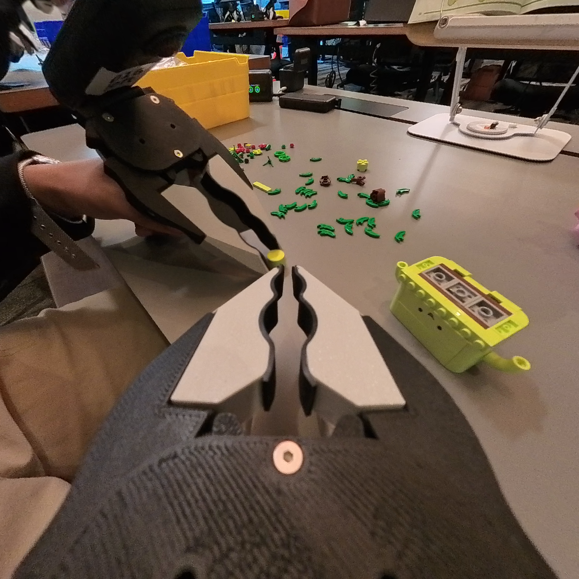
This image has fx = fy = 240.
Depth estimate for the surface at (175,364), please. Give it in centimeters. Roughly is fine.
7 cm
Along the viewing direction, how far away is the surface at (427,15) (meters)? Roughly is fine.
0.35 m
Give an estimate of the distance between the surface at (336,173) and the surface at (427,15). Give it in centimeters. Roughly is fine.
26 cm
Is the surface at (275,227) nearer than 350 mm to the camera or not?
yes
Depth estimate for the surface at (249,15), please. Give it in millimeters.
2014 mm
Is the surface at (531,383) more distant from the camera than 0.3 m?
no
